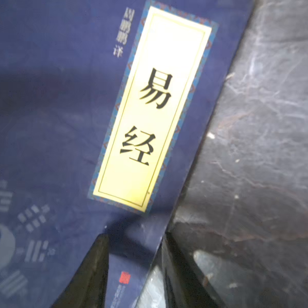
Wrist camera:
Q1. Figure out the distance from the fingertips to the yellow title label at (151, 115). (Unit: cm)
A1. 6.6 centimeters

